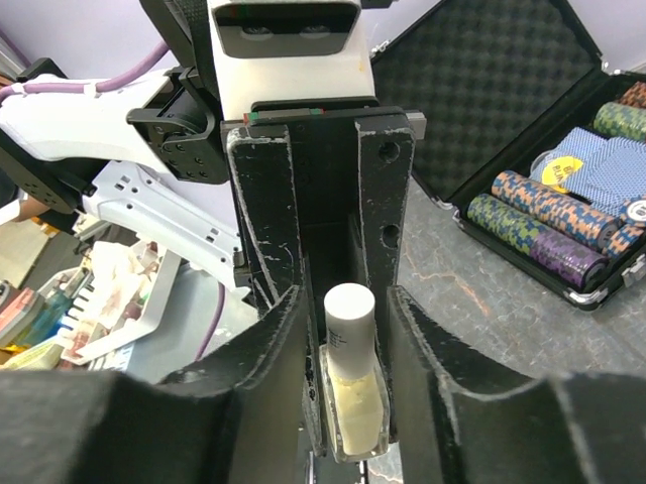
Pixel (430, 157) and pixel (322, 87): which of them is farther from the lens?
Pixel (430, 157)

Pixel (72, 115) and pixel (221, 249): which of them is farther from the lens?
Pixel (221, 249)

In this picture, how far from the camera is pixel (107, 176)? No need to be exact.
45 centimeters

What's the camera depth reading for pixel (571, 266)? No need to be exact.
41 centimeters

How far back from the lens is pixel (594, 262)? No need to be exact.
39 centimeters

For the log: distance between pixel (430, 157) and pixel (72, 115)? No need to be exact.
40 centimeters

